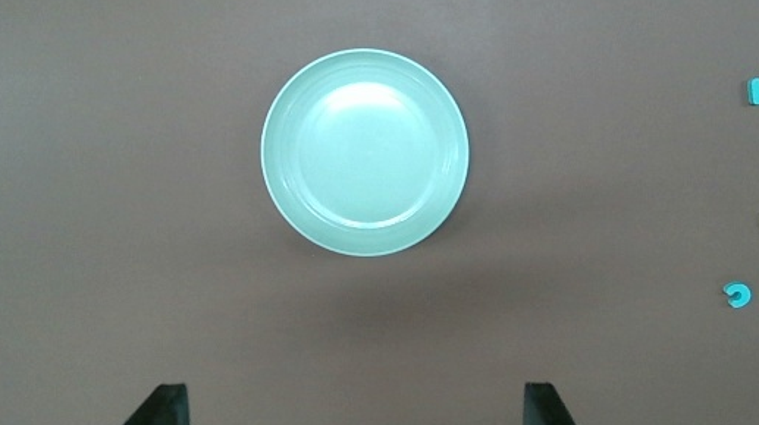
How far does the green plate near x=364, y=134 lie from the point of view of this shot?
It's 21.6 in away.
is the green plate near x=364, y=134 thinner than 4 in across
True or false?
false
